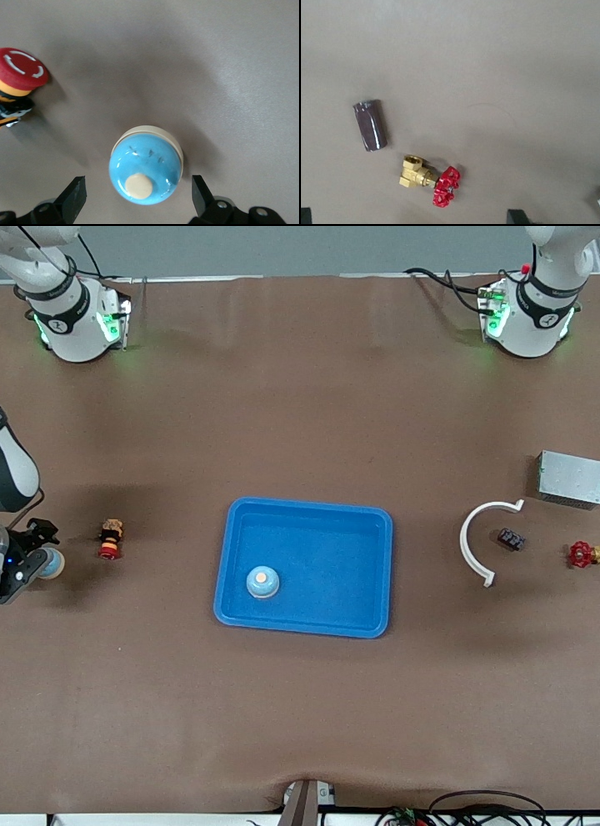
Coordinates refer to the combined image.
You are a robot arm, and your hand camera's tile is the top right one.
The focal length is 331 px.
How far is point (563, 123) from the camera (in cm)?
38.1
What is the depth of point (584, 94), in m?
0.369
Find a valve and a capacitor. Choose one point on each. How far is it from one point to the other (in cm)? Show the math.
Valve: at (430, 181), depth ≈ 40.4 cm
Capacitor: at (370, 124), depth ≈ 40.8 cm
Offset in the image plane ≈ 10.2 cm
Depth offset = 40.8 − 40.4 = 0.4 cm
Total distance = √(offset in the image plane² + depth offset²) = √(10.2² + 0.4²) = 10.2 cm
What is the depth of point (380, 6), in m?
0.400
